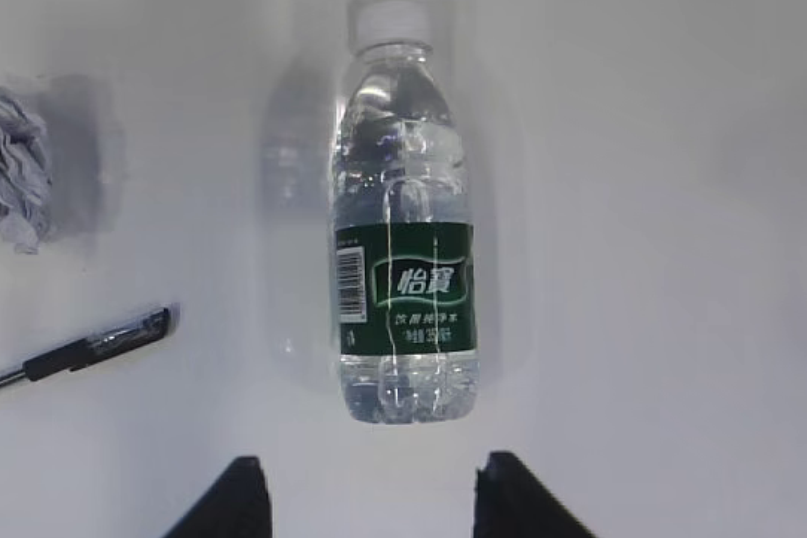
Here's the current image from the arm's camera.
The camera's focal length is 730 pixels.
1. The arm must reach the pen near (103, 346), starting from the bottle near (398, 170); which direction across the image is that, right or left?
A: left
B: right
A
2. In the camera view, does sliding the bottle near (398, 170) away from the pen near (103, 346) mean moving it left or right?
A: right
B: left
A
